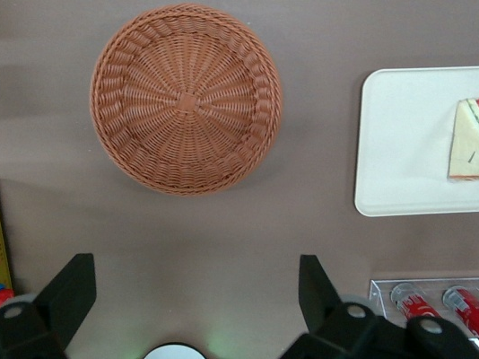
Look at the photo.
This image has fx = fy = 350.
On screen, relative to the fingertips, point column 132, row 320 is lower.
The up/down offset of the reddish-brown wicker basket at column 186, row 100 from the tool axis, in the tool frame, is 2.5 in up.
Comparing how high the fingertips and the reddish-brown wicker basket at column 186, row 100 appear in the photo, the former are lower.
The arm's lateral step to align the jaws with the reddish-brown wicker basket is 2.0 in left.
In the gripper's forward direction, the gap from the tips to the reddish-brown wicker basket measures 16.6 in.
